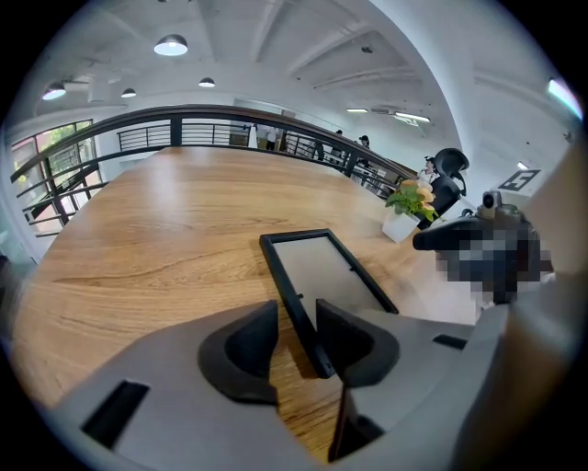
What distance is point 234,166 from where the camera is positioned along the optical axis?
1.291ft

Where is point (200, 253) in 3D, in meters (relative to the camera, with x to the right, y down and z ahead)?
(-0.103, 0.021, 0.136)

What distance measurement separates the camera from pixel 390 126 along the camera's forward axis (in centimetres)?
362.0

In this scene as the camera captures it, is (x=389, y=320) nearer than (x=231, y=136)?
Yes

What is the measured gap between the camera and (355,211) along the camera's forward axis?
35.4 centimetres

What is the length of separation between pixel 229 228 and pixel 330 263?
0.140 m

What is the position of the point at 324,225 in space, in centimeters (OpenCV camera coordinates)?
(5.5, -1.6, 24.9)

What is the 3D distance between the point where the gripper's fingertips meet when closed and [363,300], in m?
0.075

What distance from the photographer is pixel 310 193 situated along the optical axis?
0.361m

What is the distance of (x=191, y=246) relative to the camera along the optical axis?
13.8cm

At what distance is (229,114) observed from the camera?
1.845ft

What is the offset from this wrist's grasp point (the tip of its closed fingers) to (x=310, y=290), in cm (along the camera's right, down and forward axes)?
(0.7, 0.2, 2.1)

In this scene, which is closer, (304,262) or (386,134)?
(304,262)

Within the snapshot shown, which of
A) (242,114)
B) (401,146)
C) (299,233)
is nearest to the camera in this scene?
(299,233)

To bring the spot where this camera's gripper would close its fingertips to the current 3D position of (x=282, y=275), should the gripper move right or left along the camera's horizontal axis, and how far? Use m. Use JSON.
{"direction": "left", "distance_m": 0.020}

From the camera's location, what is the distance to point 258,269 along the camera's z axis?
143 mm

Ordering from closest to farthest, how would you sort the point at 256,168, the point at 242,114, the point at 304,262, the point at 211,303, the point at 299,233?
the point at 211,303
the point at 304,262
the point at 299,233
the point at 256,168
the point at 242,114

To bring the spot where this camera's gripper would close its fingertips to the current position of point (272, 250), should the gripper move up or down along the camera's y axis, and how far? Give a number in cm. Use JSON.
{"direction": "up", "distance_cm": 3.5}

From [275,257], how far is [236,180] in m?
0.247

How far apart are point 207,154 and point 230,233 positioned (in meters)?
0.494

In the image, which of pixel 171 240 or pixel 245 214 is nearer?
pixel 171 240

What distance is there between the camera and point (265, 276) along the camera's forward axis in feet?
0.457

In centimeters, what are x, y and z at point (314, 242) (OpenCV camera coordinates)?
(2.8, 1.1, 19.2)

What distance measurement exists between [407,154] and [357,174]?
462.5 cm

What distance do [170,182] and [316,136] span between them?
0.914m

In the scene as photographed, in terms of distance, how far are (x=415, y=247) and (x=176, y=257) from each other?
0.299 meters

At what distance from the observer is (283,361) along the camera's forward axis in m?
0.083
